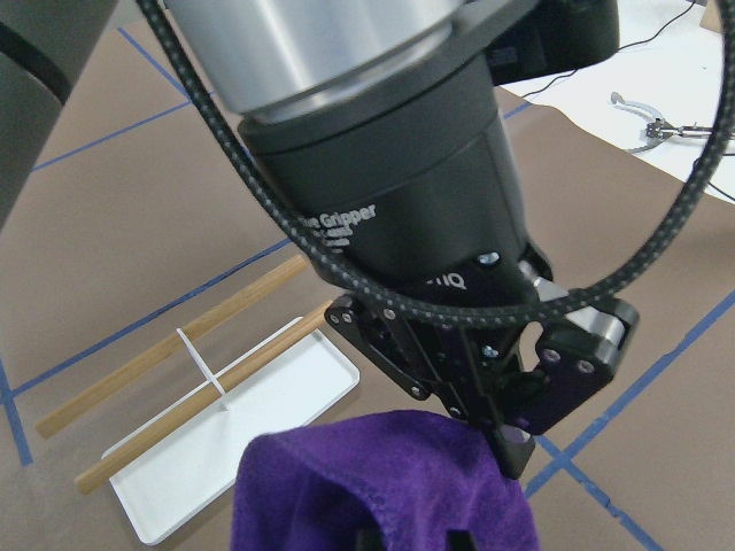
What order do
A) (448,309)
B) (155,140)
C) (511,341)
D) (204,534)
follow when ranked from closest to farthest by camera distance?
(448,309)
(511,341)
(204,534)
(155,140)

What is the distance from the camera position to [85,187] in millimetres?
806

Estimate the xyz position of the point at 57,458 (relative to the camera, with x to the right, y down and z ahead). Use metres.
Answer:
(-0.308, 0.183, 0.524)

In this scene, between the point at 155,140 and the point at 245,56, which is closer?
the point at 245,56

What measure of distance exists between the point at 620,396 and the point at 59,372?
59.3 centimetres

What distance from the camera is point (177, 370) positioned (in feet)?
1.89

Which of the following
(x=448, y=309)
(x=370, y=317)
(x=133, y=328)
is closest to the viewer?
(x=448, y=309)

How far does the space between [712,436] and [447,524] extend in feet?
1.35

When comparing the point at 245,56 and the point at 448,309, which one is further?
the point at 448,309

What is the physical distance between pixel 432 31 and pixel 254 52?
0.148 ft

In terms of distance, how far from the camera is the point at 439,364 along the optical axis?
0.20m

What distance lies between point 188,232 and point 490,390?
0.60m

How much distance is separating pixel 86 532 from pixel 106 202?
1.549 feet

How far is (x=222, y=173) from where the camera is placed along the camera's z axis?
2.605 ft

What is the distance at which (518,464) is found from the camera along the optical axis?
218 mm

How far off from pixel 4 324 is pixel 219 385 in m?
0.38

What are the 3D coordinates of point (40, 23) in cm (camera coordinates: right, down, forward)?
(-11.0, -8.4, 17.8)

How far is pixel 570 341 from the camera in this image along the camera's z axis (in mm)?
169

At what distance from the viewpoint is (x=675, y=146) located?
0.89 metres

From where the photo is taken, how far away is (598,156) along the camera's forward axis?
737mm

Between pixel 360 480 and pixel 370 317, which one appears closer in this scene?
pixel 360 480

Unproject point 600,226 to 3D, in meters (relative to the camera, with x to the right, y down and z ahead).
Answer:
(0.284, -0.058, 0.653)

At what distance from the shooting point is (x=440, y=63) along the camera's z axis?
135 millimetres
